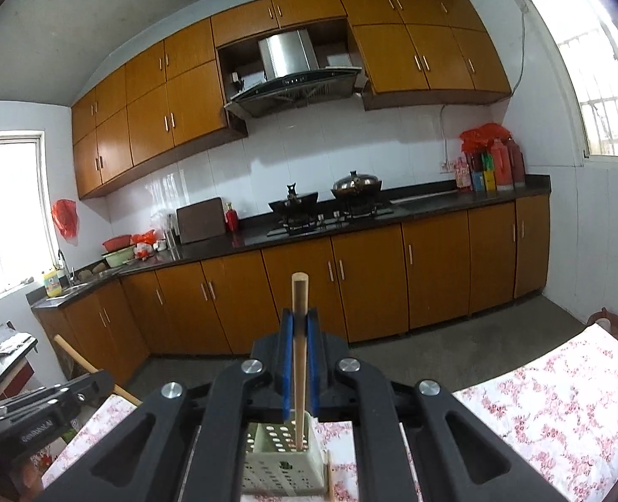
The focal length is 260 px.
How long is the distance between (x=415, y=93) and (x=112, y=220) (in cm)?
282.0

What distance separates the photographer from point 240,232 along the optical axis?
1817 millimetres

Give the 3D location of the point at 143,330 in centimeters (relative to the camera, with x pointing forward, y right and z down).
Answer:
(160.1, -124.5, 60.3)

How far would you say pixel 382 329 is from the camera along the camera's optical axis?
1451mm

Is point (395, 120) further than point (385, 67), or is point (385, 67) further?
point (395, 120)

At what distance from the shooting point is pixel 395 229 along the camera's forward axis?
1.29 m

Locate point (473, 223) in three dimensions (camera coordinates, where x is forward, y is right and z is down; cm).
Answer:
(124.1, 93.1, -15.5)

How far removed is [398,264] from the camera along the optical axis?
4.383 ft

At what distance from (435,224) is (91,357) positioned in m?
2.19

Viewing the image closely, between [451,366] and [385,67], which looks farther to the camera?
[385,67]

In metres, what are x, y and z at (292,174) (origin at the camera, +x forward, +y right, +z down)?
(1.813, -0.115, -0.550)

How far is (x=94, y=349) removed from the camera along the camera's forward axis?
3.650ft

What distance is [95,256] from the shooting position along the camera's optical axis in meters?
1.78

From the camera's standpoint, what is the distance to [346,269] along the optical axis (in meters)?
1.36

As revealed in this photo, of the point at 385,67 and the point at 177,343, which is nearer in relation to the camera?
the point at 385,67

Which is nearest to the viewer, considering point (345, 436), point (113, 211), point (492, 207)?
point (345, 436)

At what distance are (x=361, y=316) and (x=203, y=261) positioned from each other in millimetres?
960

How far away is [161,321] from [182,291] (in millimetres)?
348

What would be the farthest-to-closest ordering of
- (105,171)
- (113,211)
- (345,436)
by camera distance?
(113,211) > (105,171) > (345,436)

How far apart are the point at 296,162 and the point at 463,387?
5.737ft

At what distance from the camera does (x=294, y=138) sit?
1750mm

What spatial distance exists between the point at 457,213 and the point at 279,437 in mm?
1367

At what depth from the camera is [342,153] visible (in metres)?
1.75
